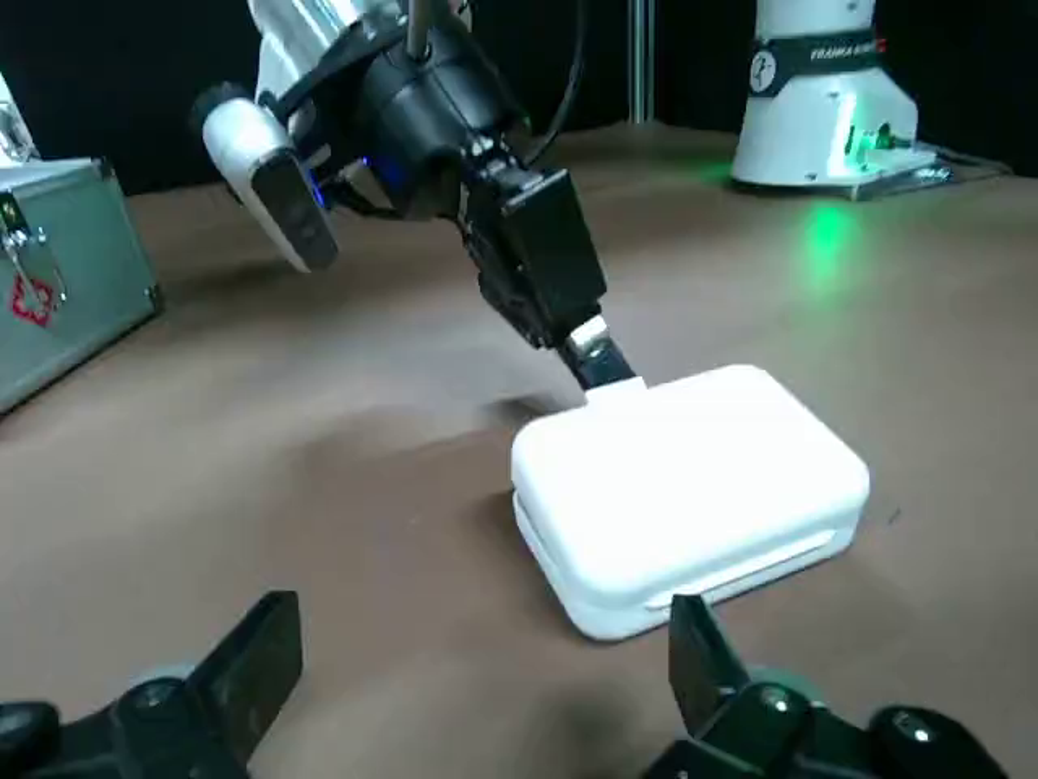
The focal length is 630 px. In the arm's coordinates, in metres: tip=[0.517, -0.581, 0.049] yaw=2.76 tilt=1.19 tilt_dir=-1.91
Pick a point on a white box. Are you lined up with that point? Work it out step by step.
White box: pixel (704, 486)
Where the gripper would land if it went straight down: (510, 719)
Error right in the image ≈ 0.065 m
Error up in the image ≈ 0.050 m
Image right, in the arm's axes = (cos(yaw), sin(yaw)) = (cos(2.76), sin(2.76)) = (-0.928, 0.372)
Image up, in the arm's axes = (-sin(yaw), cos(yaw)) = (-0.372, -0.928)
Move = error right · image right + error up · image up = 0.065 · (-0.928, 0.372) + 0.050 · (-0.372, -0.928) = (-0.079, -0.022) m
New position = tip + move = (0.517, -0.581) + (-0.079, -0.022) = (0.438, -0.603) m
Length of the move = √((-0.079)² + (-0.022)²) = 0.082 m
Lined up (within 0.02 m)? 0.082 ≥ 0.02, so no
